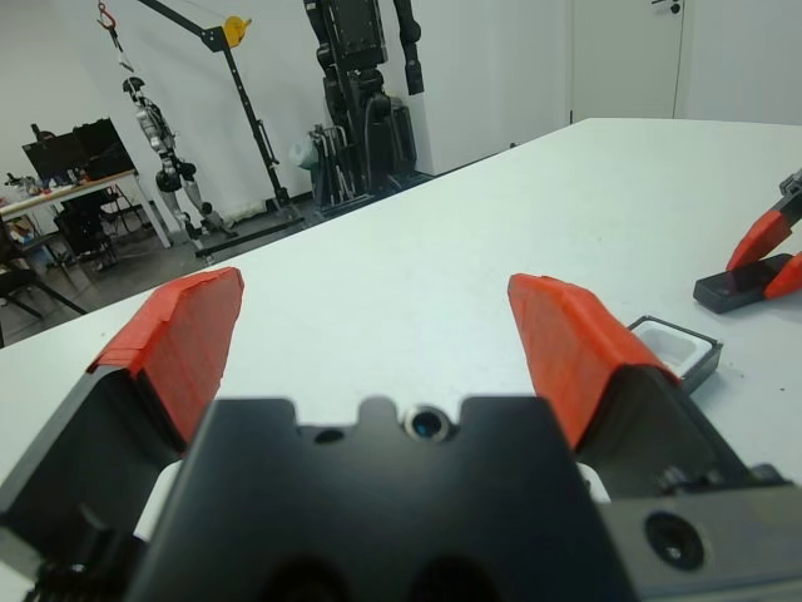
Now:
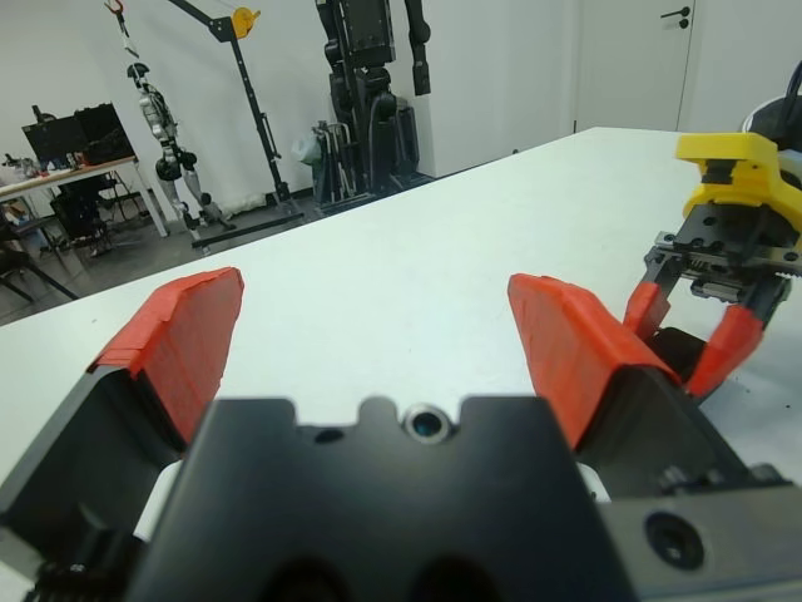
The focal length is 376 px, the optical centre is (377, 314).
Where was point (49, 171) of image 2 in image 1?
[51, 188]
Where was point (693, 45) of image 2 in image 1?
[686, 32]
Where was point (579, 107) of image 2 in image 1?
[574, 99]
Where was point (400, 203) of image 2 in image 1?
[398, 204]
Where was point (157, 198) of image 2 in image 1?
[159, 210]
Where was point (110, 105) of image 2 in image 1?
[108, 120]
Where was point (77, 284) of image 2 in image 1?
[84, 298]
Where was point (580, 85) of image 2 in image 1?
[575, 76]
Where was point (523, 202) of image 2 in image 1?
[519, 198]
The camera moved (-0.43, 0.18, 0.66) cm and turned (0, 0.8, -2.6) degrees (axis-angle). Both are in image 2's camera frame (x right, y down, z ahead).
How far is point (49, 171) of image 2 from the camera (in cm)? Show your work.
In image 1: (51, 188)
Lens distortion: small
Corrected for the turn = (51, 188) rotated by (0, -0.8, 2.6) degrees = (48, 171)
Shift in x = 48 − 49 = -1 px, too small to triangulate
Depth by eye ≈ 295.8 cm
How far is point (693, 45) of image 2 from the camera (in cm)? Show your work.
In image 1: (686, 32)
Lens distortion: too large to triangulate
Depth by eye ≈ 199.4 cm
